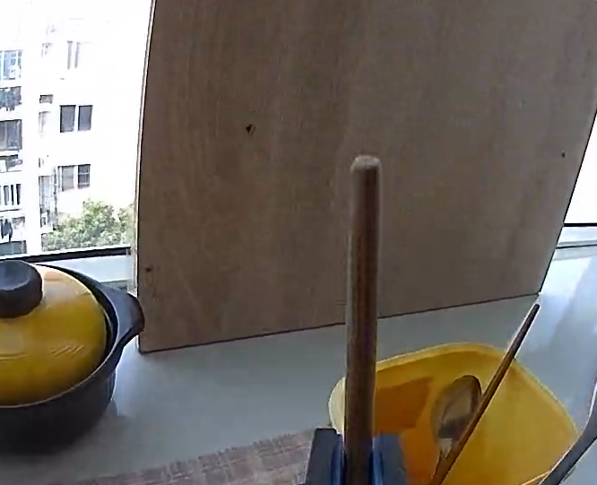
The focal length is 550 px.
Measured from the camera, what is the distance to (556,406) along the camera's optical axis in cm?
31.2

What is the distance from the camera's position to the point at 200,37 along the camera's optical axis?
1.313 feet

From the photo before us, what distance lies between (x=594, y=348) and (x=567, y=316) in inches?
2.76

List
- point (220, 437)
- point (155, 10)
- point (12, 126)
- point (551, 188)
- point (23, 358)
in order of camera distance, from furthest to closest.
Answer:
point (551, 188) > point (12, 126) > point (220, 437) > point (155, 10) > point (23, 358)

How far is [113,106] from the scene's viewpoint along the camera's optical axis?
515 millimetres

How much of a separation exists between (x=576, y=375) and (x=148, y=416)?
482 millimetres

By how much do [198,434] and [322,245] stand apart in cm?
21.5

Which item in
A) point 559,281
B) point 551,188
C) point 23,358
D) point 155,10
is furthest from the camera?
point 559,281

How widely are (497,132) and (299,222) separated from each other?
246 mm

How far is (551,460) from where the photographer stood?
0.994ft

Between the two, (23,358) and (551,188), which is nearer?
(23,358)

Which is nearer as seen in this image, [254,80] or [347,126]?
[254,80]

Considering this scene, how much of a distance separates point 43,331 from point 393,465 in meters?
0.32

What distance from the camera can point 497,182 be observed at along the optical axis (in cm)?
60.7

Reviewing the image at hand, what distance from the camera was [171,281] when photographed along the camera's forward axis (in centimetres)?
47.7

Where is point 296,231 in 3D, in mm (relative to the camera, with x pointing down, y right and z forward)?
(-10, -2, 515)

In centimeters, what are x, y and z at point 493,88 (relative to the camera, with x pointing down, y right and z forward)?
(-16.8, 20.1, 54.5)

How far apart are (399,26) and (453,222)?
0.774 ft

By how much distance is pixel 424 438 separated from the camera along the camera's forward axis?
37.4cm

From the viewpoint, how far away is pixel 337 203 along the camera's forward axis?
52.3 cm

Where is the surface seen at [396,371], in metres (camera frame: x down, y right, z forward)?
(0.080, 0.061, 0.333)

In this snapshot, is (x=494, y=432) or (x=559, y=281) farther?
(x=559, y=281)

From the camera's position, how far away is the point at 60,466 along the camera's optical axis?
365 millimetres
